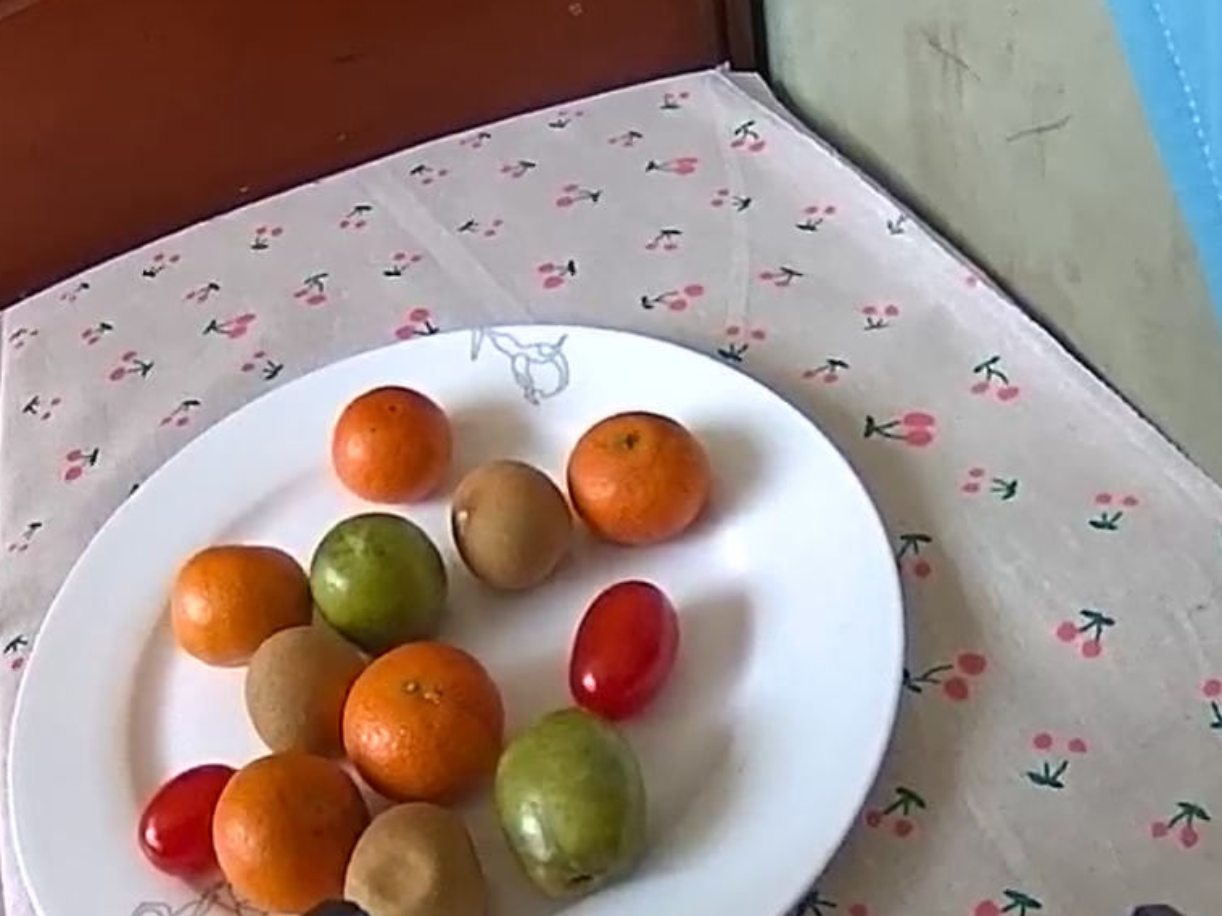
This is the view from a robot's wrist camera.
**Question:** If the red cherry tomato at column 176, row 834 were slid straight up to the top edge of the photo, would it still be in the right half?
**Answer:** No.

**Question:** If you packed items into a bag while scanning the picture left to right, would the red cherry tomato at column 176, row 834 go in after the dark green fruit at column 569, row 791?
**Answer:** No.

